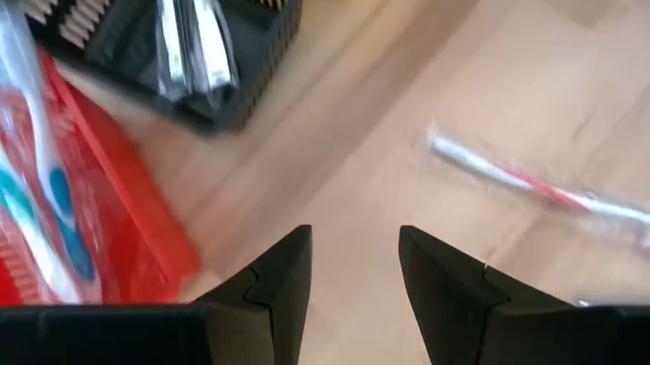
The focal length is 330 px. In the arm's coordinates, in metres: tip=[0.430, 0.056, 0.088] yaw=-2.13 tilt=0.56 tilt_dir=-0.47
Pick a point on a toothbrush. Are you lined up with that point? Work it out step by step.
Toothbrush: pixel (528, 188)
Where the gripper would land: (353, 248)
Error right in the image: about 0.104 m
Error up in the image: about 0.035 m
Image right, in the arm's axes = (cos(yaw), sin(yaw)) = (cos(-2.13), sin(-2.13)) = (-0.531, -0.848)
Image up, in the arm's axes = (-sin(yaw), cos(yaw)) = (0.848, -0.531)
Move = error right * image right + error up * image up = 0.104 * (-0.531, -0.848) + 0.035 * (0.848, -0.531) = (-0.026, -0.107) m
Target = tip + move = (0.430, 0.056) + (-0.026, -0.107) = (0.404, -0.051) m
Distance to move = sqrt((-0.026)^2 + (-0.107)^2) = 0.110 m
Lined up (within 0.02 m)? 0.110 >= 0.02, so no
